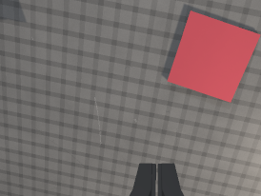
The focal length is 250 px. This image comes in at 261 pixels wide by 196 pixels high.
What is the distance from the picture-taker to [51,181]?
0.265m

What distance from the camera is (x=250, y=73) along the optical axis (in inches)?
7.75

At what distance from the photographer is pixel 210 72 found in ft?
0.653

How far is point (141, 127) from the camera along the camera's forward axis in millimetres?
229

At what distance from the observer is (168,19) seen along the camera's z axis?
201mm

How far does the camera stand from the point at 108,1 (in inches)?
8.17

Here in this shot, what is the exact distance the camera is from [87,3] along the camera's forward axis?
0.693 ft
